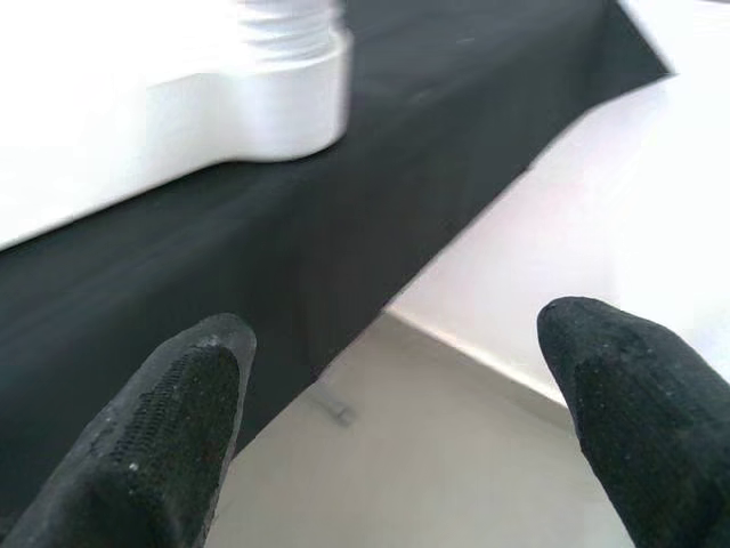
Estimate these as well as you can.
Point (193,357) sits 7.6 cm from the camera.
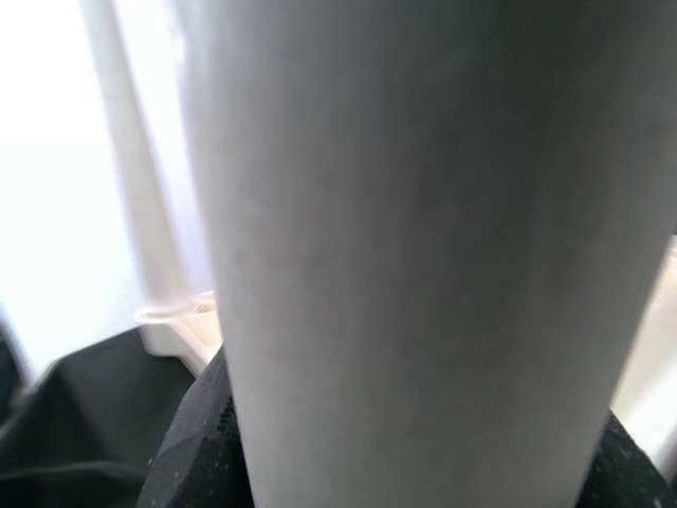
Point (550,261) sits 4.5 cm from the camera.
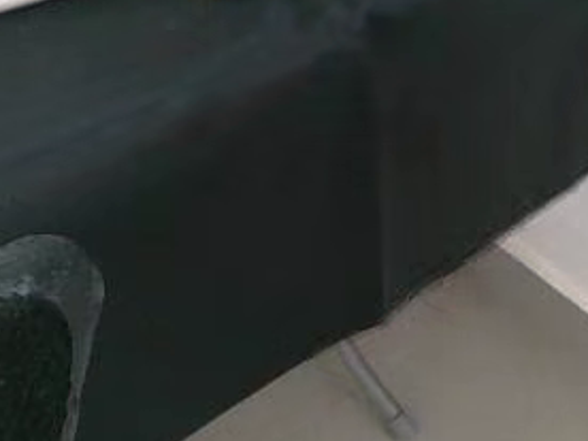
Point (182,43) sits 23.0 cm from the camera.
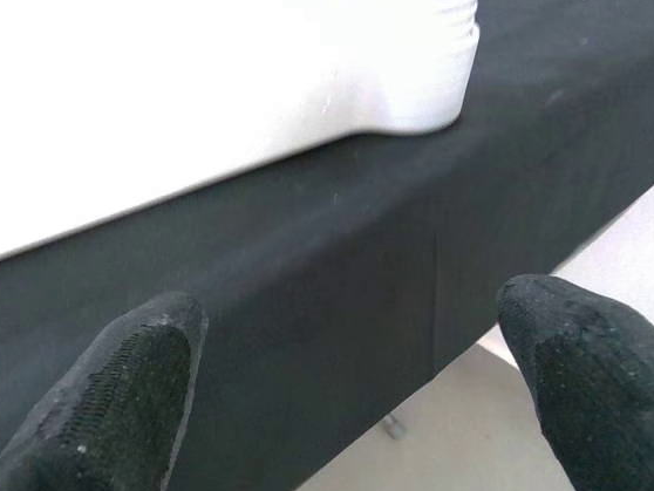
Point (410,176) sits 20.4 cm from the camera.
